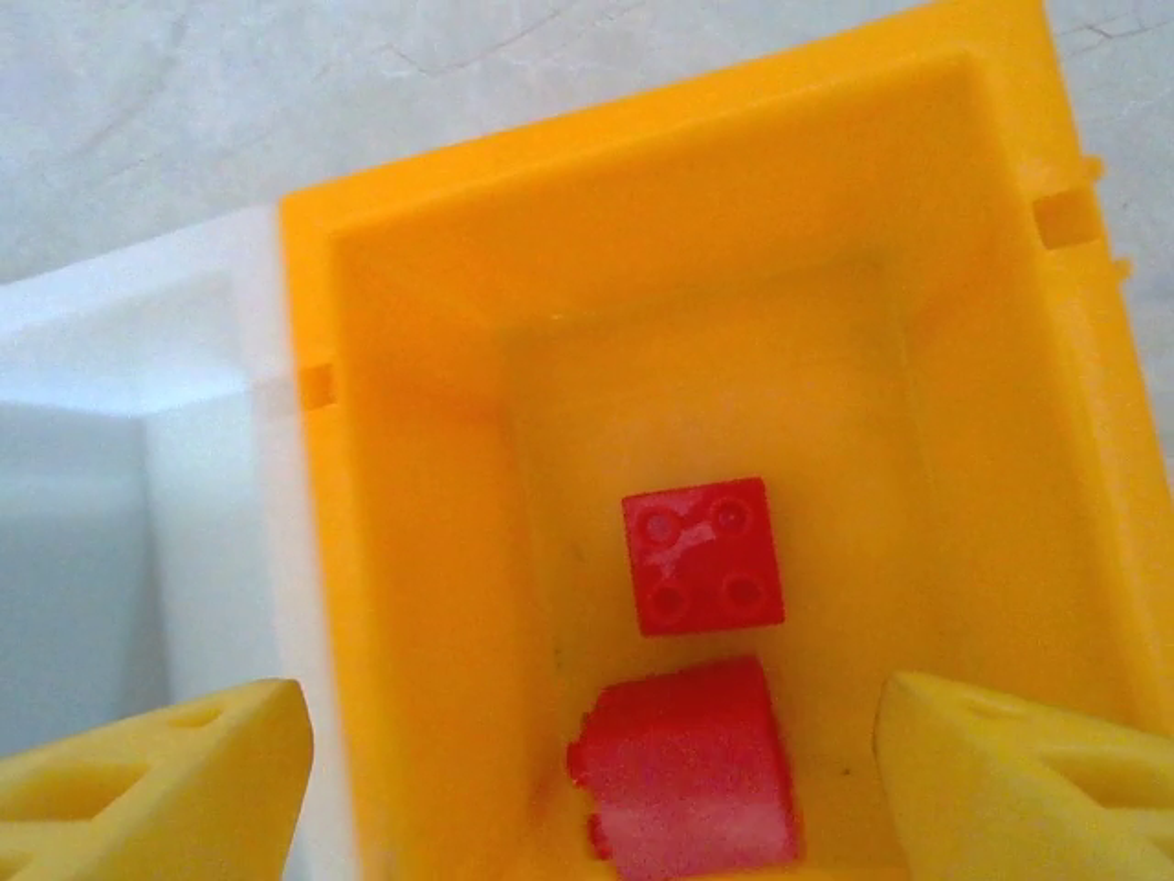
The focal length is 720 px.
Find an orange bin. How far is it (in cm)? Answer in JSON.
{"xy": [817, 267], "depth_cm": 17.2}
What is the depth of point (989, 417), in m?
0.120
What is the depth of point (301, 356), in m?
0.120
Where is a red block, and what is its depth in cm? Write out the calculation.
Position in the image: (703, 560)
Endpoints: (692, 486), (713, 630)
Apparent size = sqrt((713 - 692)^2 + (630 - 486)^2) = 146 px
Physical size: about 3.1 cm
Depth = focal length * physical size / apparent size = 720 * 3.1 / 146 = 15.3 cm
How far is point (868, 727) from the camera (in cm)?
16.5
